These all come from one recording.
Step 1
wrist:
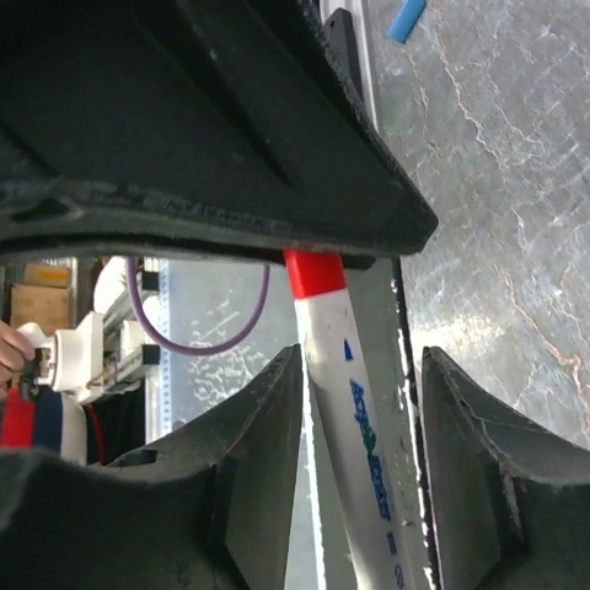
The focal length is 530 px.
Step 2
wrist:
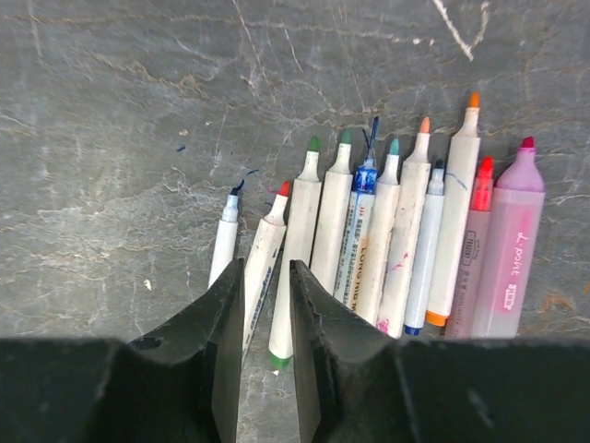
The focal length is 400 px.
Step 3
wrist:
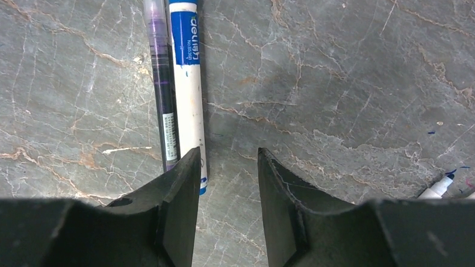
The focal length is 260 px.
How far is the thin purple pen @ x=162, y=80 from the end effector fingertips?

5.7 cm

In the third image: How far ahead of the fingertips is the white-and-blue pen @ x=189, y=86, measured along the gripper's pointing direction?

2.8 cm

